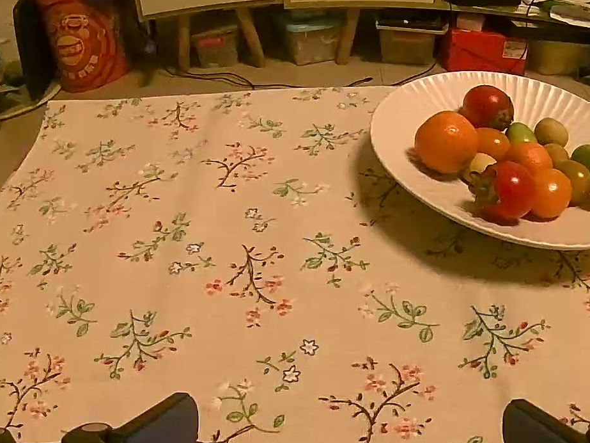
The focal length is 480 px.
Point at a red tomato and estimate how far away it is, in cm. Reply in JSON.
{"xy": [505, 189], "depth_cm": 25.3}
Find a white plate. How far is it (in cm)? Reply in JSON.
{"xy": [413, 102], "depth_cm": 34.7}
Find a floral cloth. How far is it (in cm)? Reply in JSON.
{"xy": [231, 249], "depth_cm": 29.5}
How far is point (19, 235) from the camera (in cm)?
30.9
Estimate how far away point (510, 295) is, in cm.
26.9
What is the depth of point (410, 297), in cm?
27.3
